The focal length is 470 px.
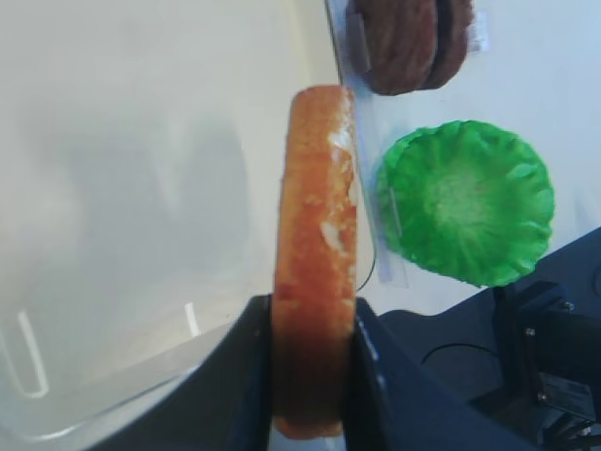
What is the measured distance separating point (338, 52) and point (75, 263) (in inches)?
8.68

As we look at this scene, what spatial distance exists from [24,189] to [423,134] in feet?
0.844

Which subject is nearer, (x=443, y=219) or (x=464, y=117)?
(x=443, y=219)

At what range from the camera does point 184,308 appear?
30.7 centimetres

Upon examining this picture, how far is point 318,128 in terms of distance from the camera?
109mm

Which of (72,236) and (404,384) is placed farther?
(72,236)

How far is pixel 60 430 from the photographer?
277 mm

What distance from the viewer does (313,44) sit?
0.334m

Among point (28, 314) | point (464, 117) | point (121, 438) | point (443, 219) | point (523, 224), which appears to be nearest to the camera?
point (121, 438)

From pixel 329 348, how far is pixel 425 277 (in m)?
0.333

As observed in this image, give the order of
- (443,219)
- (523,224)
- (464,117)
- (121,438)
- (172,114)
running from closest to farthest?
1. (121,438)
2. (172,114)
3. (523,224)
4. (443,219)
5. (464,117)

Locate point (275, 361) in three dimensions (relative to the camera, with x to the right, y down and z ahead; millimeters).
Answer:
(-5, 28, 101)

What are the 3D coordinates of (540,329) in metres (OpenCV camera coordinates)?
(0.239, 0.103, 0.480)

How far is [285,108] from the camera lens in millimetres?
334

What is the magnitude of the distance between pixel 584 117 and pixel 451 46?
28.0cm

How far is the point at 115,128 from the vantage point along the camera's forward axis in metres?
0.279

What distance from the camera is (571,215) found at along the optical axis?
49.8 centimetres

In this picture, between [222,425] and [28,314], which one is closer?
[222,425]

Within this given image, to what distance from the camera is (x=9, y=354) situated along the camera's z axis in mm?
262

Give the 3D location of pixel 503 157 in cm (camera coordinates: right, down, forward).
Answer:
(13.5, -4.5, 31.4)

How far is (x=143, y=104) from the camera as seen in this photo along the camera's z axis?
28.6 centimetres

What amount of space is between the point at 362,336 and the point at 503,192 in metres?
0.262

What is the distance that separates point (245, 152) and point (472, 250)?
17.8 centimetres
